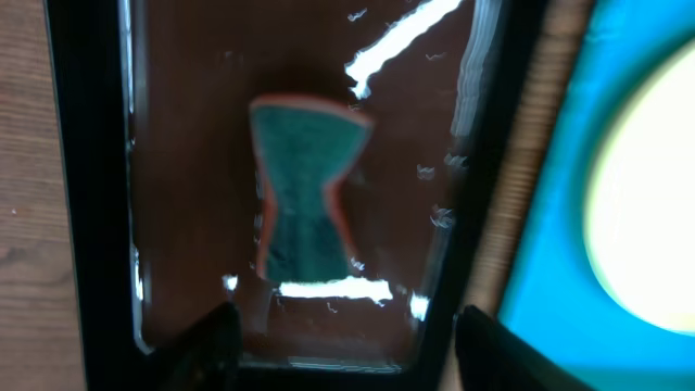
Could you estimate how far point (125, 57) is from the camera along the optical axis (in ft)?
0.532

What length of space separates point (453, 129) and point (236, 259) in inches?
5.47

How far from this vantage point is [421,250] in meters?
0.207

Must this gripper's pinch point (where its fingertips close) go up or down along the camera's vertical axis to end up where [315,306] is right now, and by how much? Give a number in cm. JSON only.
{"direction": "down", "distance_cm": 3.3}

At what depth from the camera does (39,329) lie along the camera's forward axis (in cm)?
20.9

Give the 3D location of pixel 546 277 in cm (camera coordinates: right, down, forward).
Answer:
(12.5, 5.1, 22.1)

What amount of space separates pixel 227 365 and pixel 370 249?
12.5cm

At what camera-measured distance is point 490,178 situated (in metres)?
0.195

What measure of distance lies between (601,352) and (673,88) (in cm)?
17.6

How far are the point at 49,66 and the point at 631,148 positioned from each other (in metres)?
0.302

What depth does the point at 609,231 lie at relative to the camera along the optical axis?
8.29 inches

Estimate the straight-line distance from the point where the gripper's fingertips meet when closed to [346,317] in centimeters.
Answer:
12.9

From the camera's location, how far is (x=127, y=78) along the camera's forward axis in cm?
16.5

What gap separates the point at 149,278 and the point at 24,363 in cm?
10.4

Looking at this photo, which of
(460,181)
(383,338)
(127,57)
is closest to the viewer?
(127,57)

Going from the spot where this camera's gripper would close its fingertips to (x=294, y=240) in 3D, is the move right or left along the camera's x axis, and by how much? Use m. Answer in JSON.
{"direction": "left", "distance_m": 0.025}

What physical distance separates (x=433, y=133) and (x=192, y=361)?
0.504 ft

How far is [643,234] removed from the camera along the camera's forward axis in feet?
0.699

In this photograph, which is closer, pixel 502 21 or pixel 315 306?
pixel 502 21

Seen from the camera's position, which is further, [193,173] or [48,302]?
[48,302]

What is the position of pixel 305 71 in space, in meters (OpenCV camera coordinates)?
(-0.021, -0.061, 0.171)

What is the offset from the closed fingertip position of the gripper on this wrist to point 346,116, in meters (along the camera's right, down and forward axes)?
(0.000, -0.069, 0.062)

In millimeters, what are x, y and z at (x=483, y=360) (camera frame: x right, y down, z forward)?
(30, 36, 78)

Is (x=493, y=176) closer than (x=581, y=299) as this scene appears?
Yes

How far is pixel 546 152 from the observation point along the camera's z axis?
0.197 meters

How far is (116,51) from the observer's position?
0.160 metres

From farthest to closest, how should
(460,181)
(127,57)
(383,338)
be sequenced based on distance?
(383,338) → (460,181) → (127,57)
